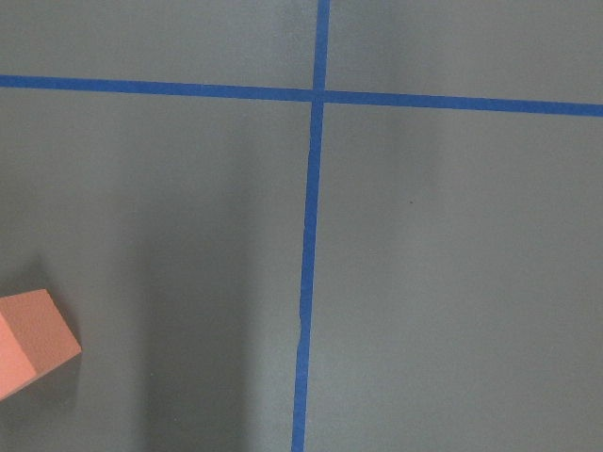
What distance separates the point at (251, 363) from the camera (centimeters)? Approximately 35.7 centimeters.
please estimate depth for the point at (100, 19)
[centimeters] About 36.1 centimeters from the camera.
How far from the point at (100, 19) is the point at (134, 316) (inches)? Around 9.8 inches.
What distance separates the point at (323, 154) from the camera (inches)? Maybe 14.1 inches.
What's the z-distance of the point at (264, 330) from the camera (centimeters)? Depth: 35.7 centimeters.
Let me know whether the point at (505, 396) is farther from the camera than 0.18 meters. Yep
